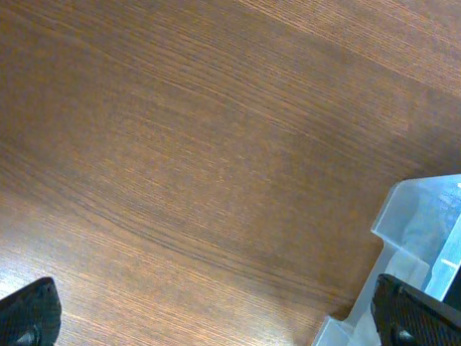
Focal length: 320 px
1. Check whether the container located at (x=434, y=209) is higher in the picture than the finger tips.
yes
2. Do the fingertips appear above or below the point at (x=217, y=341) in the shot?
above
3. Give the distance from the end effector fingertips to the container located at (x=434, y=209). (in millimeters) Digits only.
270
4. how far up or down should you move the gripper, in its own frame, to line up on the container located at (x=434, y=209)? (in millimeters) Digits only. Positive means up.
-76
